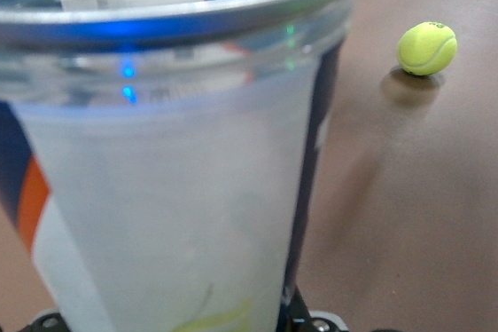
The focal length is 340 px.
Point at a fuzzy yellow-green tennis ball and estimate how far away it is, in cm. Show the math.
Location: (428, 46)
Edges: (427, 22), (427, 75)
Size in the image = 75 − 22 = 53 px
Physical size ≈ 6.6 cm
Distance from the camera = focal length × physical size ÷ size in the image = 340 × 6.6 ÷ 53 = 42.3 cm
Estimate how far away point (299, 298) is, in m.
0.133
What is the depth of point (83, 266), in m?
0.083
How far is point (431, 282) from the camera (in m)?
0.241
